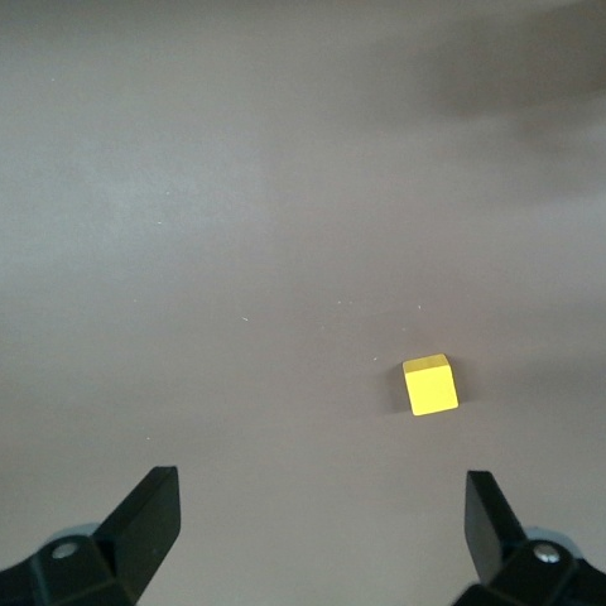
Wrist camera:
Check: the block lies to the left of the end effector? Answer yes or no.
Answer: No
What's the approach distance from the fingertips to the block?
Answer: 13.7 inches
